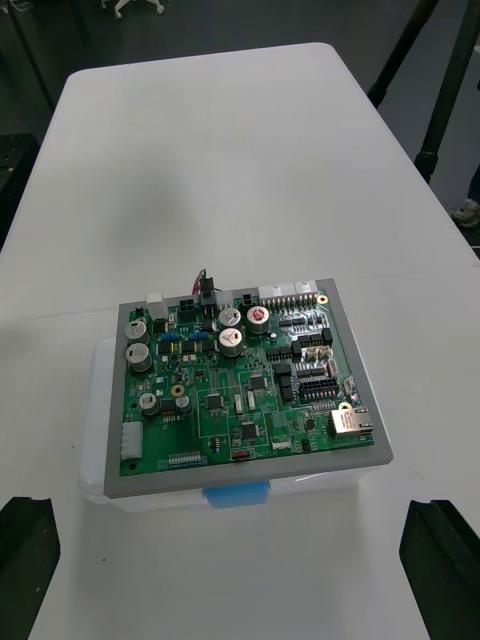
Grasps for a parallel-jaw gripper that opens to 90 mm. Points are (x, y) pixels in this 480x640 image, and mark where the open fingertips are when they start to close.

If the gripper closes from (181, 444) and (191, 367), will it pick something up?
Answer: Yes

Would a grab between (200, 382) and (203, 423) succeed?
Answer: No

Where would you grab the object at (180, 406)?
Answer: [[113, 406], [222, 411]]

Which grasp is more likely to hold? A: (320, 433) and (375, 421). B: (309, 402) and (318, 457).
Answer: A

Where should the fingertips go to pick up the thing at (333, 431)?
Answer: [[342, 400], [354, 454]]

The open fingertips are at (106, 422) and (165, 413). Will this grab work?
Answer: No

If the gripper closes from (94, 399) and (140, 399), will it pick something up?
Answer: No

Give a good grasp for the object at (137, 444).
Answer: [[108, 443], [158, 442]]

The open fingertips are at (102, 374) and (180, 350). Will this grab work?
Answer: Yes

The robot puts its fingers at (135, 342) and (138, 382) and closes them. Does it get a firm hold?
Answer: No

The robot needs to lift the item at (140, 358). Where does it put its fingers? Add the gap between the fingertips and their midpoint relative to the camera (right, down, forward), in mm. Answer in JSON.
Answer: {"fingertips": [[118, 373], [163, 349]], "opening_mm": 39, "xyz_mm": [-73, 32, 308]}

